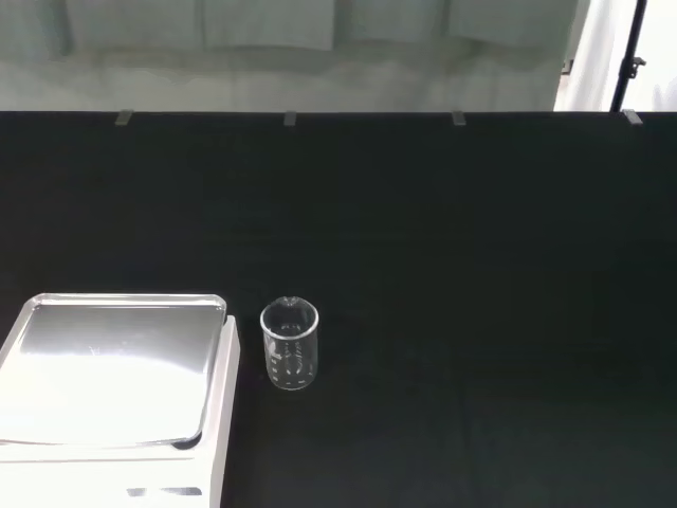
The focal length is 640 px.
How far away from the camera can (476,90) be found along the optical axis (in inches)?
52.95

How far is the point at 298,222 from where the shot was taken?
0.820m

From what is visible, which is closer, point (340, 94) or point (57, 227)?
point (57, 227)

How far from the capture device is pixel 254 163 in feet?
3.033

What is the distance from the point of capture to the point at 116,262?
75.9 centimetres

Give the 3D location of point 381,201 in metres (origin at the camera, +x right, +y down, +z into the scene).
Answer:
(0.053, -0.071, 0.857)

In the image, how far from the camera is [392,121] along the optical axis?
102.1 centimetres

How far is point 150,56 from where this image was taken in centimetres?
128.4

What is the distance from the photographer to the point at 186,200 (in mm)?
854

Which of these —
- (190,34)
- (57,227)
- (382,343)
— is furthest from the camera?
(190,34)

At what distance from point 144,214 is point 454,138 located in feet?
1.537

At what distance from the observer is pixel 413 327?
0.685m

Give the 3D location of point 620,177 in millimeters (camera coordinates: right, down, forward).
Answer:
(389, -109, 909)

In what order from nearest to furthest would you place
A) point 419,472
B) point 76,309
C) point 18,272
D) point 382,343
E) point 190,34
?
point 419,472 → point 76,309 → point 382,343 → point 18,272 → point 190,34

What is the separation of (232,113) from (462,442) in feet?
2.177

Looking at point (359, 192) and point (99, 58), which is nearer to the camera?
point (359, 192)

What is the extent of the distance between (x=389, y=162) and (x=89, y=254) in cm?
42.3

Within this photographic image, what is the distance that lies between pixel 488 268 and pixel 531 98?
2.404 feet

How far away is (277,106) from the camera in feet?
4.453

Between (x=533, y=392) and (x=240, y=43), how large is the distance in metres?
0.911

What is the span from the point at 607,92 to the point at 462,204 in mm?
871

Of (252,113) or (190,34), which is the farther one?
(190,34)

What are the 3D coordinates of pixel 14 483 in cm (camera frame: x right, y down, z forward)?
(-24.3, 17.0, 48.5)
